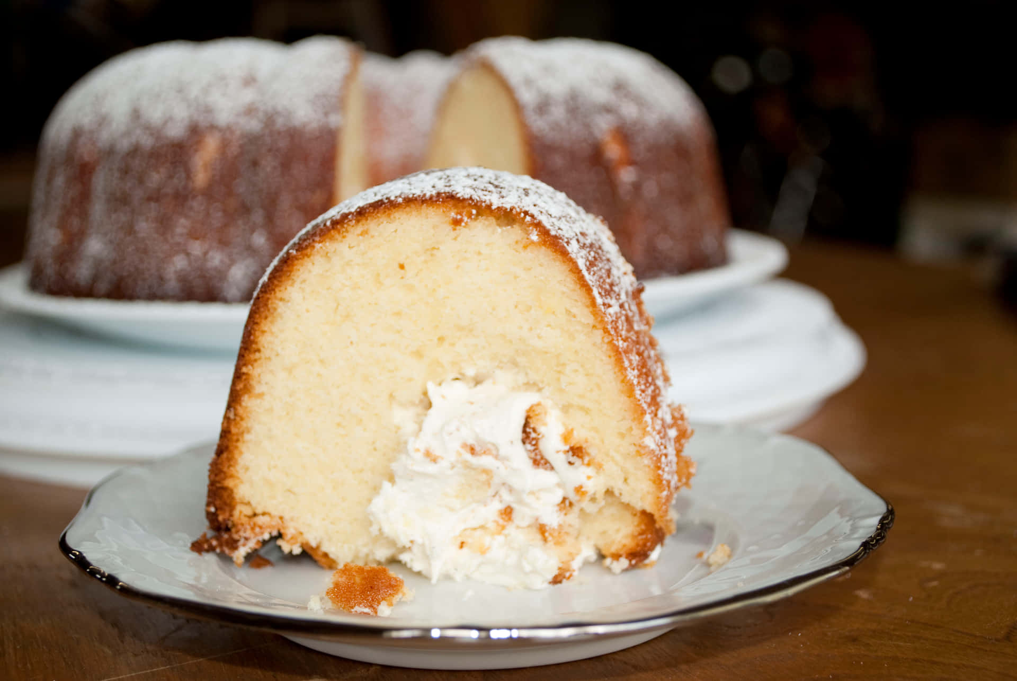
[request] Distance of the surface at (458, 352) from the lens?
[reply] 13.3 inches.
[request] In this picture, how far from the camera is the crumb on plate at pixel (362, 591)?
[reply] 12.4 inches.
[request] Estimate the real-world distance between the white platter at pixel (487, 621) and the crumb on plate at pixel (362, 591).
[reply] 1.1 inches.
